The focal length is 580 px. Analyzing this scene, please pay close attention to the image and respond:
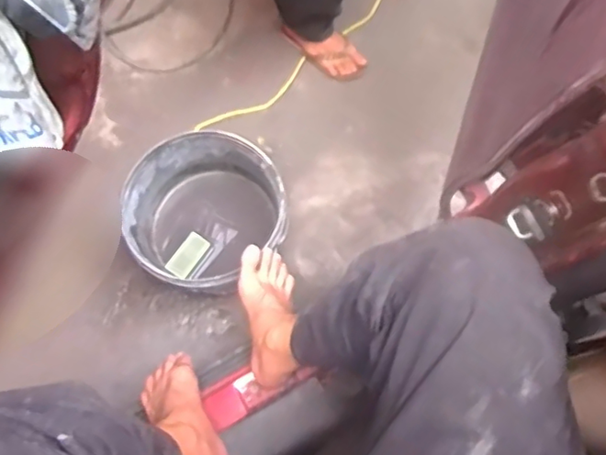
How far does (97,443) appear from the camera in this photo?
20.71 inches

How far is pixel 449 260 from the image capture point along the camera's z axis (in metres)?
0.498

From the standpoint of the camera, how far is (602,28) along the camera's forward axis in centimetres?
49.7

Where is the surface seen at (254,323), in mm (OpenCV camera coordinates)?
(-72, 144, 865)

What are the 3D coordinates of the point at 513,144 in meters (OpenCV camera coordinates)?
(0.230, -0.091, 0.628)

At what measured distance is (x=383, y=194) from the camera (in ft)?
4.607

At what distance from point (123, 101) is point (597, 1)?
45.61 inches

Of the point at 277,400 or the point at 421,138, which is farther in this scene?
the point at 421,138

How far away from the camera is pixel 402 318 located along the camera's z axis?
53.4 centimetres

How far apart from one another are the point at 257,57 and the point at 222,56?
0.297 feet

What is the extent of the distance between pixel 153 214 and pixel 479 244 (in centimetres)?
86.4

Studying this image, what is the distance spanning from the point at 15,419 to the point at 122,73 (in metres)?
1.128

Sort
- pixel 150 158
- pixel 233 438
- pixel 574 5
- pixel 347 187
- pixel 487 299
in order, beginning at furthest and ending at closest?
pixel 347 187 > pixel 150 158 > pixel 233 438 > pixel 574 5 > pixel 487 299

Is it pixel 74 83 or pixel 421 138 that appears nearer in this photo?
pixel 74 83

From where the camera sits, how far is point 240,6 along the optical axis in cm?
150.4

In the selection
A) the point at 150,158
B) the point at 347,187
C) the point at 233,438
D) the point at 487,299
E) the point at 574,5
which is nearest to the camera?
the point at 487,299

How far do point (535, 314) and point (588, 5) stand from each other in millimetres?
297

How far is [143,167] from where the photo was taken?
1.098 m

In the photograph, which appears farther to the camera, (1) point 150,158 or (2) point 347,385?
(1) point 150,158

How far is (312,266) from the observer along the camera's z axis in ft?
4.498

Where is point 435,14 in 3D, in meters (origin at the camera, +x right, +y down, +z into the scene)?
(0.349, -0.561, 1.513)

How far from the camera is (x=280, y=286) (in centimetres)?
95.2

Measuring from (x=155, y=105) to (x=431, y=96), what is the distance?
0.695 meters
